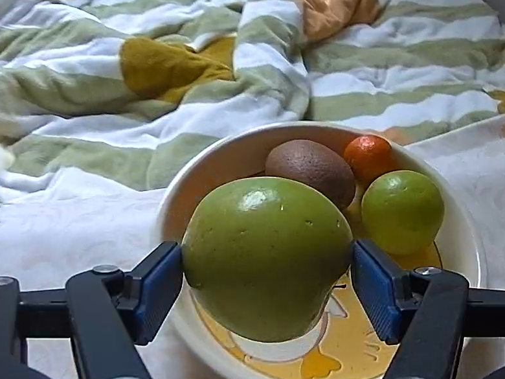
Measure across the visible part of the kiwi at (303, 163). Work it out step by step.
True span ≈ 5.8 cm
Edges: (273, 149), (356, 188)
Span in the image = √((356 − 273)² + (188 − 149)²) = 92 px
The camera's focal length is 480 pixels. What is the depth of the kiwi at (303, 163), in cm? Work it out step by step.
Depth = focal length × true span / span in the image = 480 × 5.8 / 92 = 30.3 cm
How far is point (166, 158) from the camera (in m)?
0.54
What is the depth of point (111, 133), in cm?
61.5
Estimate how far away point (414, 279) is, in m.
0.10
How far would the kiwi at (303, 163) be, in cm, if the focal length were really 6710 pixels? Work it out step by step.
Depth = focal length × true span / span in the image = 6710 × 5.8 / 92 = 423.0 cm
